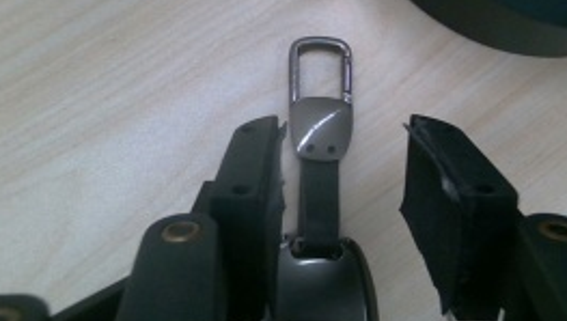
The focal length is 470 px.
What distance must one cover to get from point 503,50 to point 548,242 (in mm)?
116

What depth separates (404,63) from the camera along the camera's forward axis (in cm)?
16.1

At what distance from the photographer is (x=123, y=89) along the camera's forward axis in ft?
0.51

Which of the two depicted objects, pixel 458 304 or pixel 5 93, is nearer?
pixel 458 304

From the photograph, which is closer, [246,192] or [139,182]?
[246,192]

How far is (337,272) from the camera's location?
138 mm

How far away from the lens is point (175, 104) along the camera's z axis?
157 mm

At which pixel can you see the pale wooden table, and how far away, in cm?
[37,29], 15.6 cm

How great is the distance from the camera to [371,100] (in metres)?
0.16

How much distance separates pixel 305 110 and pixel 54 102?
0.270 ft

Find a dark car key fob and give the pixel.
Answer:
(313,319)

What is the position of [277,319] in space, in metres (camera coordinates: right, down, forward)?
(-0.002, 0.045, 0.136)

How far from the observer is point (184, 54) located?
0.517 feet

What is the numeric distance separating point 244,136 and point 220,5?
0.08 meters

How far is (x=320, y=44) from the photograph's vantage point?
0.16 m

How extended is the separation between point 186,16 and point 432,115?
92 millimetres

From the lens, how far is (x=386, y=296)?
157mm

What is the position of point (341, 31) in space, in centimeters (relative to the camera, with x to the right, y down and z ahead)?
(2.0, -4.5, 16.1)
